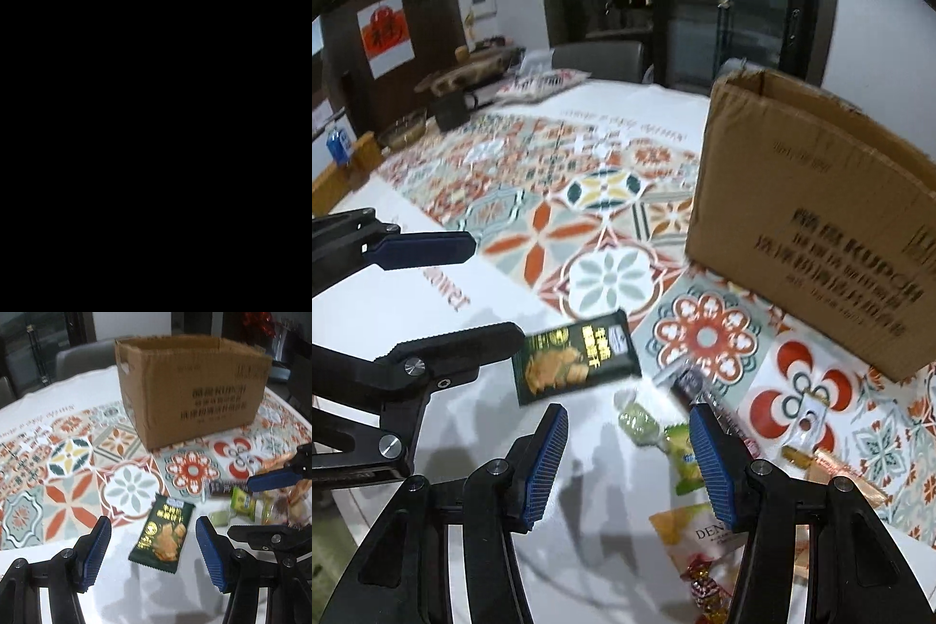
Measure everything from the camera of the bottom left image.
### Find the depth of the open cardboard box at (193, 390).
roughly 20.2 centimeters

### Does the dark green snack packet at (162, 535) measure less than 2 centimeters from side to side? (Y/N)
N

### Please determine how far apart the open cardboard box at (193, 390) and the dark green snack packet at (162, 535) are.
roughly 18.1 centimeters

